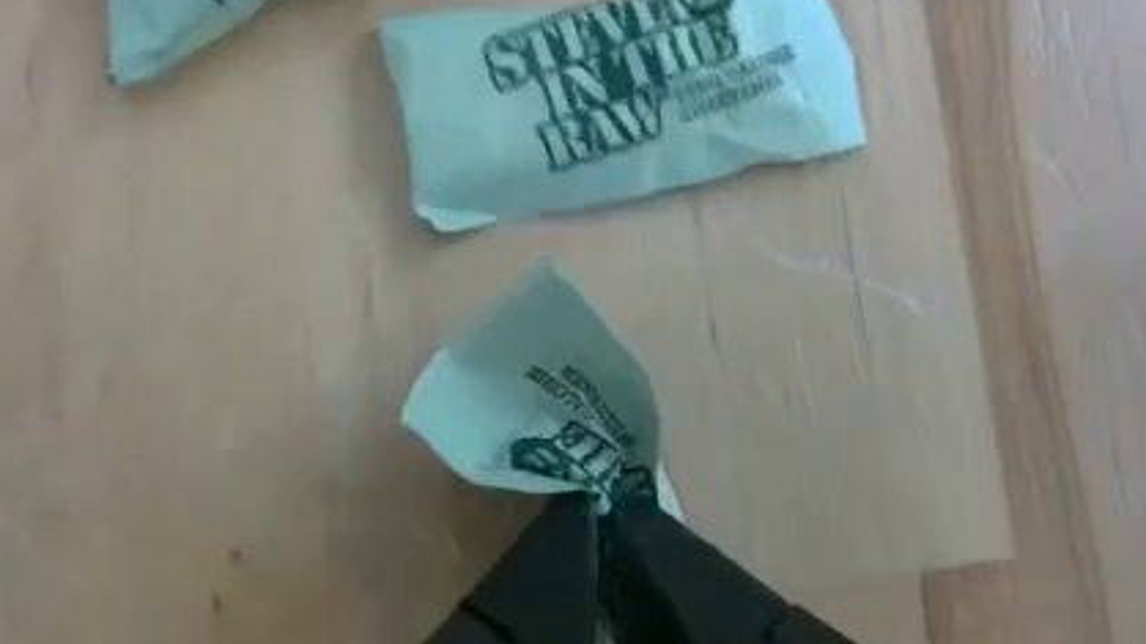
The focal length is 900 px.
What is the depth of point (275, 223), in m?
0.115
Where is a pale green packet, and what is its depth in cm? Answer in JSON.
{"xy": [610, 102], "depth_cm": 11.3}
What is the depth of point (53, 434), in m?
0.112
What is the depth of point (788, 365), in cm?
11.6
